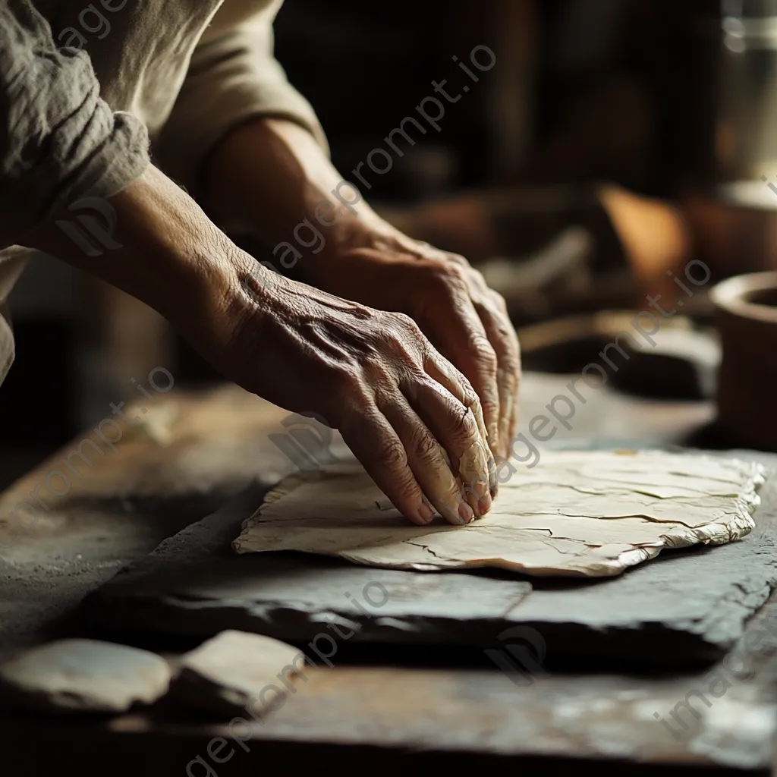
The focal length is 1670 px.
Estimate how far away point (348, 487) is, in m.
1.155
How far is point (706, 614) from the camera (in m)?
0.921
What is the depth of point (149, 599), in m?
0.962
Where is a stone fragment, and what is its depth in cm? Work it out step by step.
Position in the image: (238, 675)
Opposite edges: (173, 684), (303, 665)
Size in the image = √((303 − 173)² + (684 − 665)²) = 131 px
Actual size ≈ 7.0 cm
Distance = focal length × actual size ÷ size in the image = 1670 × 7.0 ÷ 131 = 89.2 cm
